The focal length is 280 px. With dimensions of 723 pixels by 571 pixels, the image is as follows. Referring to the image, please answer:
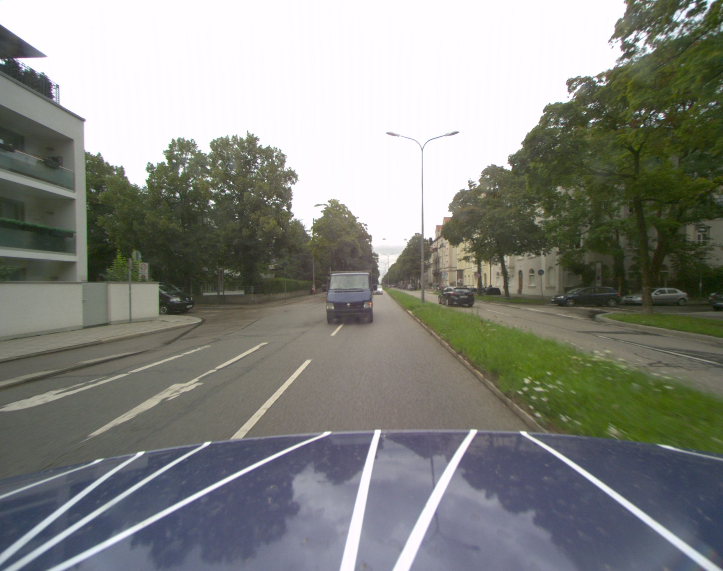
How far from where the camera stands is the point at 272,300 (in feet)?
91.3

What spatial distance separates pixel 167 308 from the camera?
16.9m

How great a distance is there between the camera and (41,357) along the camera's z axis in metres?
7.45

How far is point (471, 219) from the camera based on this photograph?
2502 cm

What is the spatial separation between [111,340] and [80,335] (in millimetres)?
1808

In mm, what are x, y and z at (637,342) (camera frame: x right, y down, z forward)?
(8298, 1707, 7993)

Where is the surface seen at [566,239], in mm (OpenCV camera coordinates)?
(16035, -3552, 21125)

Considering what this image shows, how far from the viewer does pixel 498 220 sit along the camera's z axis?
2284cm

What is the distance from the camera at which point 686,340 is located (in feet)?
26.7

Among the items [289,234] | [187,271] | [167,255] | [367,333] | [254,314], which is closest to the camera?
[367,333]

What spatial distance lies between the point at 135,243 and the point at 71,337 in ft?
48.9

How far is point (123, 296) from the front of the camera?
12236 millimetres

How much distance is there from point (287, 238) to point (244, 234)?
3331 millimetres

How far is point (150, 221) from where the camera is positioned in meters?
19.9

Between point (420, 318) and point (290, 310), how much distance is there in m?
10.9

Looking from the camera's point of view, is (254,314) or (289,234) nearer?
(254,314)

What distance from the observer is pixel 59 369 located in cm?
674

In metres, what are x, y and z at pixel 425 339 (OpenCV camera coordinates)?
(1.97, 1.64, 8.45)

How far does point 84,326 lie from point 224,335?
15.8 ft

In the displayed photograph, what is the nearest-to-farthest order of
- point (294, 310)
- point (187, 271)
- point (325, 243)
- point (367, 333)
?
point (367, 333) < point (294, 310) < point (187, 271) < point (325, 243)

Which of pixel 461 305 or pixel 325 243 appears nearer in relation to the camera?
pixel 461 305

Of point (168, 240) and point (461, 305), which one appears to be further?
point (168, 240)

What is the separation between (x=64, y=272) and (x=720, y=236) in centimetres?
5064
